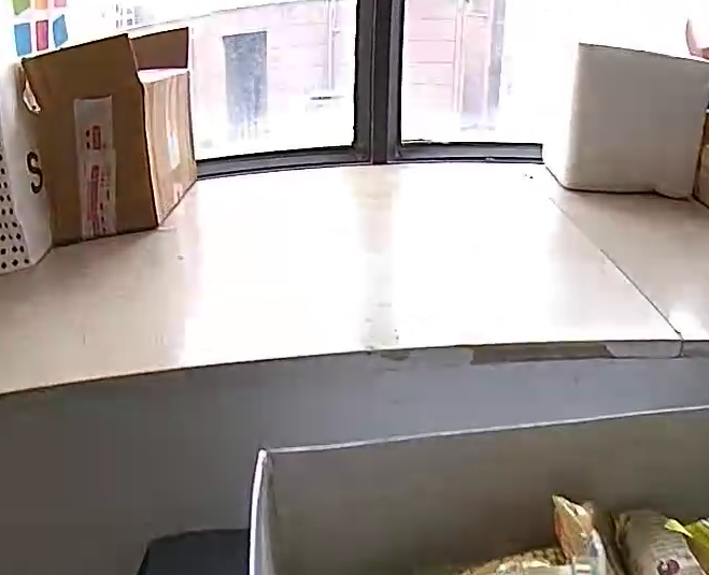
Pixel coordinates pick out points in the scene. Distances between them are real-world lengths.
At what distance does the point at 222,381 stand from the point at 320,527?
0.112m

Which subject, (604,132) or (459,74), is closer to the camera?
(604,132)

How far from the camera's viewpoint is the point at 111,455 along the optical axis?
1.369 feet

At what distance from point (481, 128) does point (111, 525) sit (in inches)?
28.57

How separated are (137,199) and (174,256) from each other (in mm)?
126

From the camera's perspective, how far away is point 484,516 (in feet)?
1.133

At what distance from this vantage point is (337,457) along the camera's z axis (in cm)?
32.9

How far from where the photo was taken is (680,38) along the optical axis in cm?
78.2

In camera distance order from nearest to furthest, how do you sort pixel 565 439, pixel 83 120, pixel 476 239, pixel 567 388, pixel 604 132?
1. pixel 565 439
2. pixel 567 388
3. pixel 476 239
4. pixel 83 120
5. pixel 604 132

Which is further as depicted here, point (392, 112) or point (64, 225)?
point (392, 112)

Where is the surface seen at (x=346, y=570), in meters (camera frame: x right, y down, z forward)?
(-0.008, 0.159, 0.354)

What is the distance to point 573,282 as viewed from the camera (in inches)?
19.22

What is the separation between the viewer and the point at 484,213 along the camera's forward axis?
662 mm

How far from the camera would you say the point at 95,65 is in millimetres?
613

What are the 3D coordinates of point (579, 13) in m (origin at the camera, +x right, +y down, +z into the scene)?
(0.288, -0.414, 0.865)

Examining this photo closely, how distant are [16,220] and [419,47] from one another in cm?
55.6

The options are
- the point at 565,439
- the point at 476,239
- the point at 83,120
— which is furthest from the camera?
the point at 83,120

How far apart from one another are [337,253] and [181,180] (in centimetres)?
32.3

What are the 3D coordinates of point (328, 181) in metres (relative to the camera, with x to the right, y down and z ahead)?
(-0.035, -0.132, 0.810)

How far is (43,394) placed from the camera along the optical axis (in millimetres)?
400

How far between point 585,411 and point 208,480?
25.9 cm

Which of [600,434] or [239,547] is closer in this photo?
[600,434]

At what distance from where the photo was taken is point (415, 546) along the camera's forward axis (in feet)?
1.149
